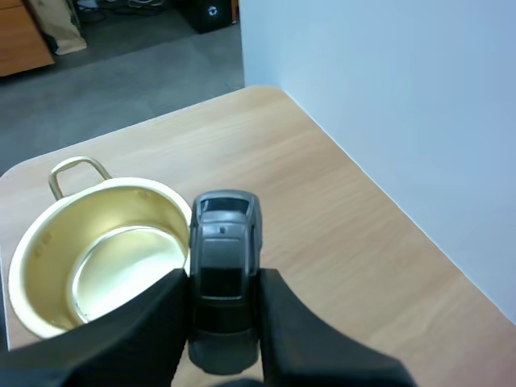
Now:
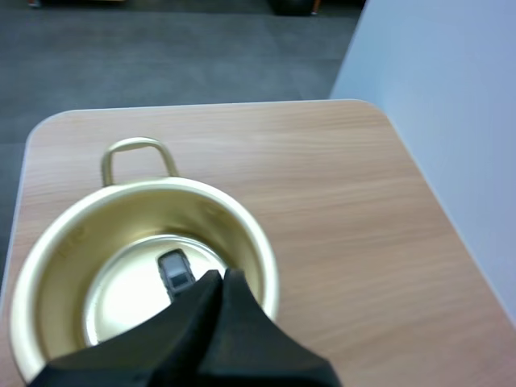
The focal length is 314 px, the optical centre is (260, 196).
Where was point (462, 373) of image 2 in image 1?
[370, 258]
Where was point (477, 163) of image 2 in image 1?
[346, 103]
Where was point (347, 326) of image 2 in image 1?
[276, 252]
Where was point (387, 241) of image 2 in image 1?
[298, 184]
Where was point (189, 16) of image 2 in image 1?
[120, 58]
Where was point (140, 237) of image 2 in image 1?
[99, 233]
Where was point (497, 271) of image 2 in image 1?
[385, 179]
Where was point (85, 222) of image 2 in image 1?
[50, 228]
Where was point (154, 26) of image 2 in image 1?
[90, 76]
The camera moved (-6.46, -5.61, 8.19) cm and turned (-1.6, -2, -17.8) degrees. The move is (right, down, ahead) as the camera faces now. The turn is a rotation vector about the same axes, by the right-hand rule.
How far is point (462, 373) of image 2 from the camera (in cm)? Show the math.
Match in image 1: (370, 258)
Lens distortion: small
Corrected for the turn = (370, 258) rotated by (1.6, 2, 17.8) degrees = (358, 282)
Disparity in x = 358 - 462 = -104 px
Pixels from centre = 358 - 260 = 98 px
Depth = (focal length · move right - pixels from centre · move ahead) / disparity = (314 · (-6.46) - 98 · 8.19) / (-104) = (-2028.44 - 802.62) / (-104) = -2831.06 / (-104) = 27.2 cm
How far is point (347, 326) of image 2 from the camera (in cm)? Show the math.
Match in image 1: (276, 252)
Lens distortion: small
Corrected for the turn = (276, 252) rotated by (1.6, 2, 17.8) degrees = (270, 247)
Disparity in y = 247 - 326 = -79 px
Pixels from centre = 247 - 196 = 51 px
Depth = (focal length · move down - pixels from centre · move ahead) / disparity = (314 · (-5.61) - 51 · 8.19) / (-79) = (-1761.54 - 417.69) / (-79) = -2179.23 / (-79) = 27.6 cm
